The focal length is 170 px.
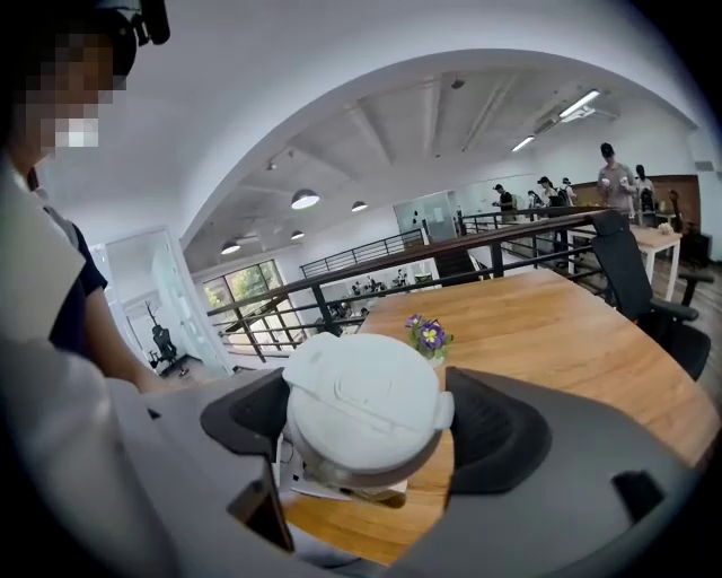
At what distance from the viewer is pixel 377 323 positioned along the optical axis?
74.2 centimetres

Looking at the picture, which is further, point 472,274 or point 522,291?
point 472,274

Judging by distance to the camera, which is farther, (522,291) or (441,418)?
(522,291)

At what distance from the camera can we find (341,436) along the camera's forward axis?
2.41 inches

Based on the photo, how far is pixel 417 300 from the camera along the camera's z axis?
0.821 metres

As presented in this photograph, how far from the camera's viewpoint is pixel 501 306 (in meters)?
0.548

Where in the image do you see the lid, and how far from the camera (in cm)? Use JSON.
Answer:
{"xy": [362, 405], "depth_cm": 6.8}

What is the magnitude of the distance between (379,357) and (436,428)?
0.150 ft

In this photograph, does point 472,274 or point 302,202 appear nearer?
point 472,274

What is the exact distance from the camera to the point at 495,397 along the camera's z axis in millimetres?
47

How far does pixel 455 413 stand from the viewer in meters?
0.069

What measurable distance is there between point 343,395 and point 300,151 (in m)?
4.040

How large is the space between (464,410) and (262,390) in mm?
91

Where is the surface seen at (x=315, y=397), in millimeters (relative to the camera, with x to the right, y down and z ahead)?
(-24, 51, 70)

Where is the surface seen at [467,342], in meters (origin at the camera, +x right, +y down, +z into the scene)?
(0.308, 0.162, 0.457)

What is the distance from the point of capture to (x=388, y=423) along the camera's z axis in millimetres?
64

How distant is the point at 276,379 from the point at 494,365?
1.584 ft

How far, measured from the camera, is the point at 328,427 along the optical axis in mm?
63
